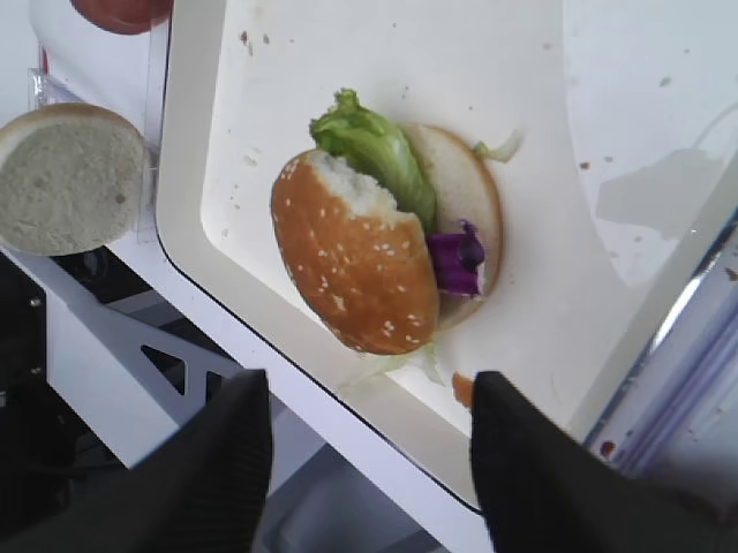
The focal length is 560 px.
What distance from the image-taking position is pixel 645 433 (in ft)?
0.686

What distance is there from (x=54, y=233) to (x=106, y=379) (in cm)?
19.4

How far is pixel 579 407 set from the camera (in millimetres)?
221

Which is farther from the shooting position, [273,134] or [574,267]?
[273,134]

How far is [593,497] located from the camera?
7.2cm

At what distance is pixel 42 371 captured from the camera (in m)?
0.482

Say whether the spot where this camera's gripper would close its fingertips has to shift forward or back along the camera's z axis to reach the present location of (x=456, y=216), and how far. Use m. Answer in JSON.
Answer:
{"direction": "forward", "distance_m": 0.096}

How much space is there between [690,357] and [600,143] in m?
0.079

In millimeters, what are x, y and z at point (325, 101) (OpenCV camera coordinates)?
(-21, -72, 258)

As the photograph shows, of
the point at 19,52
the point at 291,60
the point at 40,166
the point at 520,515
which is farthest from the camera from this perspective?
the point at 19,52

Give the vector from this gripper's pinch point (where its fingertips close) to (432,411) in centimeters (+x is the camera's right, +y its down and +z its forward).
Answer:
(2.9, 4.0, 14.8)

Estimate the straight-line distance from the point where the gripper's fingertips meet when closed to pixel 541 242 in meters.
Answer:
0.119

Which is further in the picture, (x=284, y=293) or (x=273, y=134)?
(x=284, y=293)

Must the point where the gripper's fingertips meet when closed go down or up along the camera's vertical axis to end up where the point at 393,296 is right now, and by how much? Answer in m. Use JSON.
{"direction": "up", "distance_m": 0.020}

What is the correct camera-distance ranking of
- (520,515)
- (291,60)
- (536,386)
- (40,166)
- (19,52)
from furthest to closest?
(19,52)
(40,166)
(291,60)
(536,386)
(520,515)

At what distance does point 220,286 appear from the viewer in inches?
12.47

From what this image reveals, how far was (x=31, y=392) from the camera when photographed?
49.9cm

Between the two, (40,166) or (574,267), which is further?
(40,166)

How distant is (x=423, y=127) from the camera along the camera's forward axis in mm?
218

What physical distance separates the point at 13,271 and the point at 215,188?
24.1 cm

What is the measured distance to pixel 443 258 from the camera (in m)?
0.191

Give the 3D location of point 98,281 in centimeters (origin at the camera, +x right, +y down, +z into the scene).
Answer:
(-22.5, 1.9, 46.6)

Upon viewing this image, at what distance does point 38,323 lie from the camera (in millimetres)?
453

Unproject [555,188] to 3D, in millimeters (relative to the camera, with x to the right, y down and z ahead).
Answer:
(66, -26, 204)

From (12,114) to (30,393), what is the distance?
0.239 m

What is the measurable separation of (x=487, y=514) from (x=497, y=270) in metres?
0.127

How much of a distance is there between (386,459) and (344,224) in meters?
0.161
